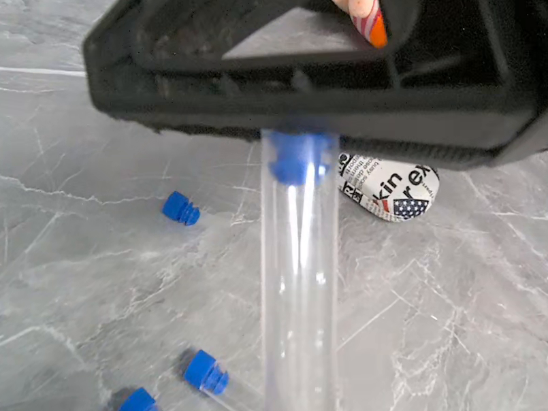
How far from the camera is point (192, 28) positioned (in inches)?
3.96

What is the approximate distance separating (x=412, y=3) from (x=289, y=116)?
2.4cm

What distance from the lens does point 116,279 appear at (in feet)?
0.88

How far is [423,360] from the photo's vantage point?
0.884ft

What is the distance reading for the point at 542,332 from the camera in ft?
0.97

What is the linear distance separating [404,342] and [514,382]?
73 mm

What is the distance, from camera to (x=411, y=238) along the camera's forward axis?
0.32 meters

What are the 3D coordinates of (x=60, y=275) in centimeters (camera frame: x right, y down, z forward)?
(-11.6, 3.6, 26.2)

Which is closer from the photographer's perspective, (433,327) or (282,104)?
(282,104)

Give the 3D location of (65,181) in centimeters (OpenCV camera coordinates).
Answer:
(-12.8, -1.4, 29.7)

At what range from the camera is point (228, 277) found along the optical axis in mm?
278

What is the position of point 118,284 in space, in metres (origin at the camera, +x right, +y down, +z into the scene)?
(-0.086, 0.041, 0.265)

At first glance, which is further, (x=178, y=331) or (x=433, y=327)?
(x=433, y=327)

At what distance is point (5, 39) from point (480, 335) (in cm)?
39.2

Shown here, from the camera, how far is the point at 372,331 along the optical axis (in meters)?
0.27

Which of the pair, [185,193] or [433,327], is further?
[185,193]

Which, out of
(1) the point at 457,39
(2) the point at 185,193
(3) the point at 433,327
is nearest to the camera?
(1) the point at 457,39

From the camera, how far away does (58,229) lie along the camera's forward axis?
27.7 centimetres

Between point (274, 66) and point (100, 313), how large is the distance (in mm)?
218

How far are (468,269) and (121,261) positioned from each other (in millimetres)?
228

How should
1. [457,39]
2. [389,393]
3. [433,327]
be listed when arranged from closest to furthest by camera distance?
[457,39] < [389,393] < [433,327]

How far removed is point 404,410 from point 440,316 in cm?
6.5

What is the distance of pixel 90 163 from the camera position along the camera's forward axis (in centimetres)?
30.7
